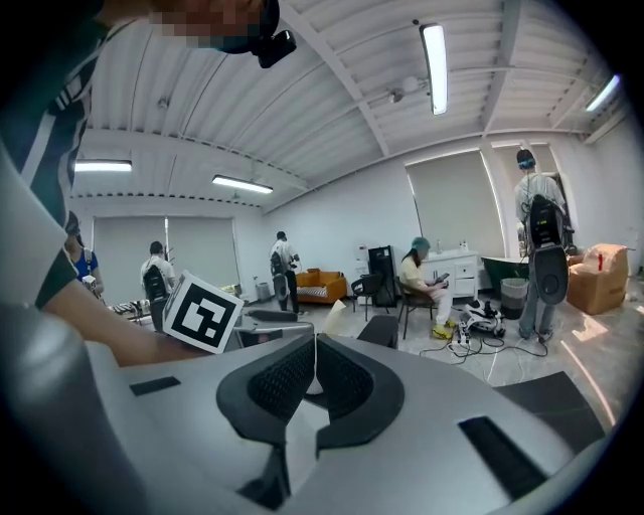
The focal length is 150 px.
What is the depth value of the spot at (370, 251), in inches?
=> approximately 98.3 inches
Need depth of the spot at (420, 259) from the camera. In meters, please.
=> approximately 1.509 meters
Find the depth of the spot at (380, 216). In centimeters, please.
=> approximately 270.1 centimeters
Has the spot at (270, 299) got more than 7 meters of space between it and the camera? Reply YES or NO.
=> NO
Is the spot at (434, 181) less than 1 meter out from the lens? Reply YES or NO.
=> NO
